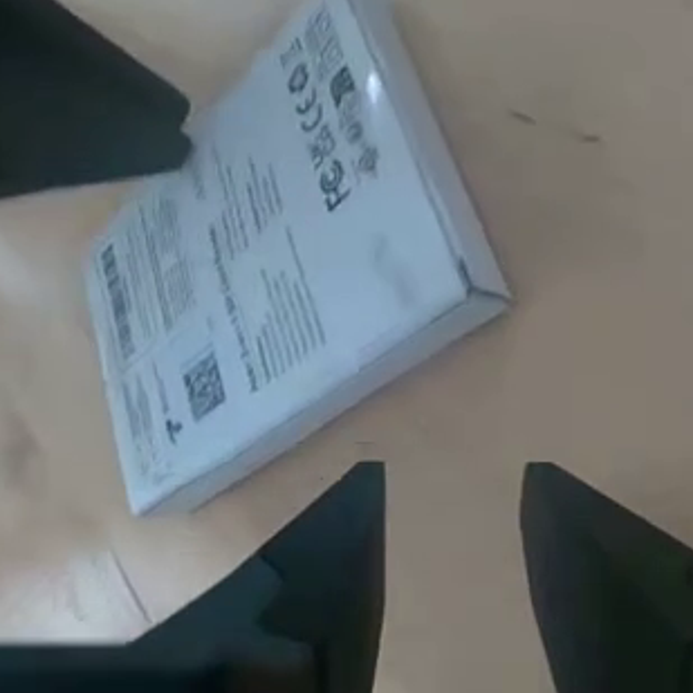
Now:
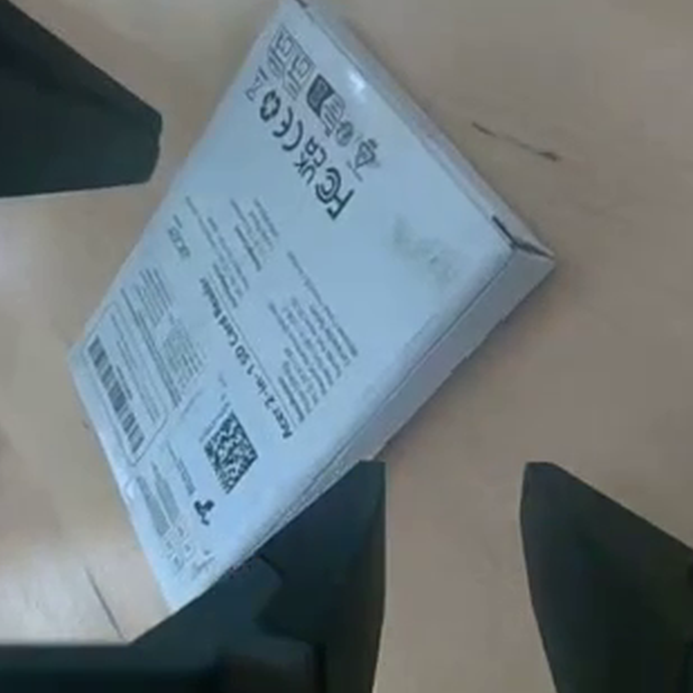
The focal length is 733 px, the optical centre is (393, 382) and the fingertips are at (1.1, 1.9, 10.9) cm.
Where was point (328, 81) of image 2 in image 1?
[351, 75]
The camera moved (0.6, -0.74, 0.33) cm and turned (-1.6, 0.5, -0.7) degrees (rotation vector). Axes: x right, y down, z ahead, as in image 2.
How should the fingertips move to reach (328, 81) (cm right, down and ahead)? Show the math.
Same point in image 1: (351, 75)
Lens distortion: small
With the camera's turn undone = (351, 75) rotated by (1.6, -0.5, 0.7) degrees = (348, 50)
Shift in y = 50 - 81 = -31 px
Pixels from centre = 50 - 382 = -332 px
Depth = (focal length * move down - pixels from centre * move ahead) / shift = (733 * (-0.74) - (-332) * 0.33) / (-31) = (-542.42 - (-109.56)) / (-31) = -432.86 / (-31) = 14.0 cm
Right of the camera = (x - centre x) * depth / focal length = (328 - 393) * 14.0 / 733 = -1.2 cm
Down from the camera = (y - centre y) * depth / focal length = (81 - 382) * 14.0 / 733 = -5.7 cm
Offset = (right, down, depth) - fingertips = (-1.2, -5.7, 14.0) - (1.1, 1.9, 10.9) = (-2.3, -7.6, 3.1) cm
Is that point where the fingertips would close? no
